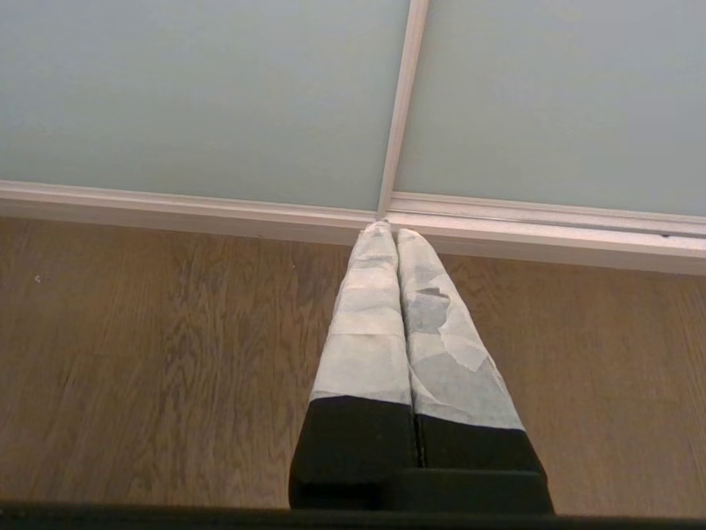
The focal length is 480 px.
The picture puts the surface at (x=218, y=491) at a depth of 24.8 in.
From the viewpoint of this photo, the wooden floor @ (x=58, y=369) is 27.1 in away.
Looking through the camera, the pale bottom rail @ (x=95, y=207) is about 29.9 in away.
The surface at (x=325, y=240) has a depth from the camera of 31.2 in.
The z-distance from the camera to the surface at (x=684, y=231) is 28.2 in.
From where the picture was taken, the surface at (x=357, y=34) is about 17.6 in away.
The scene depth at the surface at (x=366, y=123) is 21.7 in.
